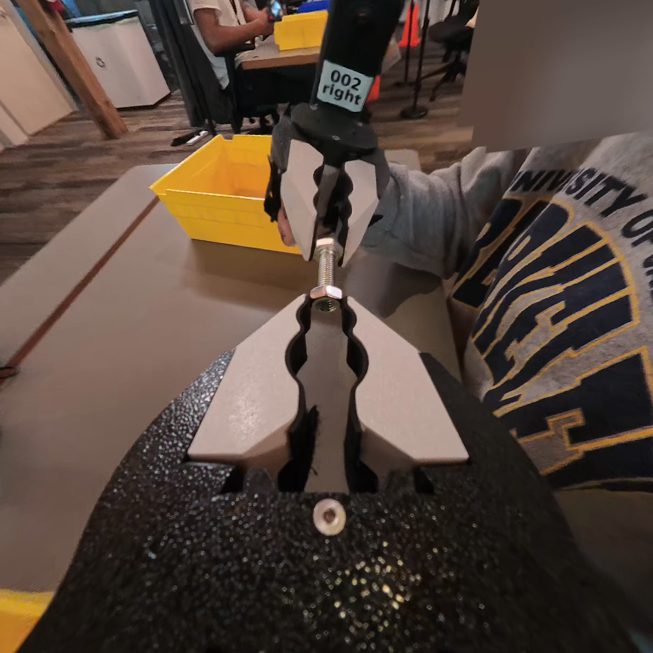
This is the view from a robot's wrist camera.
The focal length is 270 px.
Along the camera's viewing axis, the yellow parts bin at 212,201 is 40.9 centimetres out.
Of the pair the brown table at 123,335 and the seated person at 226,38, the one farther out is the seated person.
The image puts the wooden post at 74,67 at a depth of 243.0 centimetres.
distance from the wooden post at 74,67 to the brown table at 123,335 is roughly 364.9 centimetres
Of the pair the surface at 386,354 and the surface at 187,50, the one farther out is the surface at 187,50.
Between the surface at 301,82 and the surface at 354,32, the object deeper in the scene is the surface at 301,82.
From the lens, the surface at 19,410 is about 33.6 centimetres away.
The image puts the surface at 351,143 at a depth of 21.2 centimetres.
